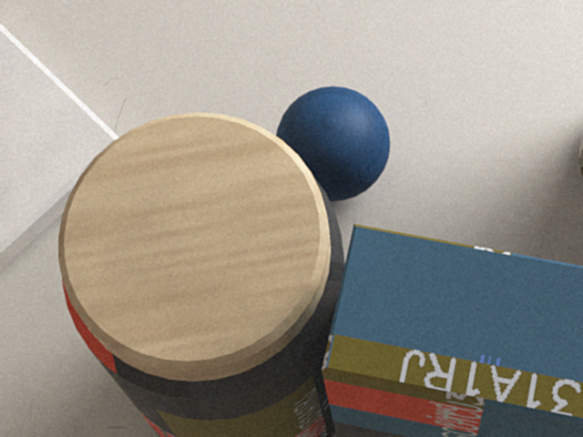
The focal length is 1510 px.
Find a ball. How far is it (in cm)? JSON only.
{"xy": [337, 139], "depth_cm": 50.2}
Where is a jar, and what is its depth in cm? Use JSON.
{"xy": [206, 277], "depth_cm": 37.5}
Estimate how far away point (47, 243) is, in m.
0.54
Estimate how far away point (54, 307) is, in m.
0.53
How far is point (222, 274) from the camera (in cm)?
37.5
